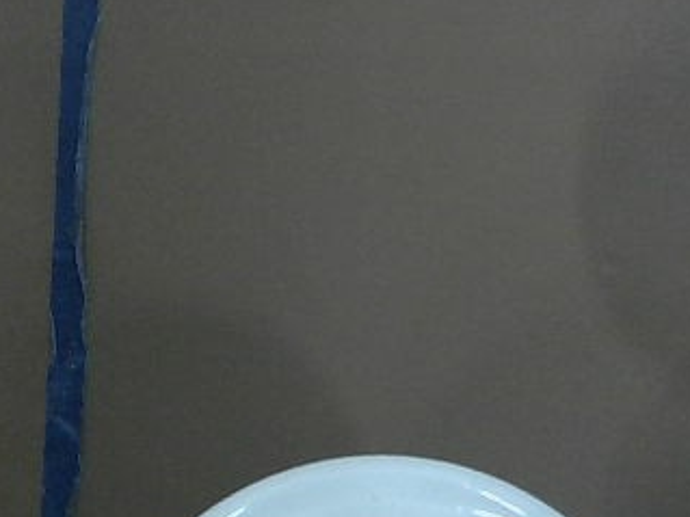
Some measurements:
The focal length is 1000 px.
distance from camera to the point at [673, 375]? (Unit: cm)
About 26.3 centimetres.

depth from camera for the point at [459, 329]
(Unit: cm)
The point at [459, 329] sits about 26.0 centimetres away.

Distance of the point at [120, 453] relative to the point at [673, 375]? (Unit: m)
It's about 0.144 metres.

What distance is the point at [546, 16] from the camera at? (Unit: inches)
10.7 inches.

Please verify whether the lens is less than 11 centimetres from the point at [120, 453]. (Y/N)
N.

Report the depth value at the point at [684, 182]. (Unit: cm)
I'd estimate 27.0 centimetres.

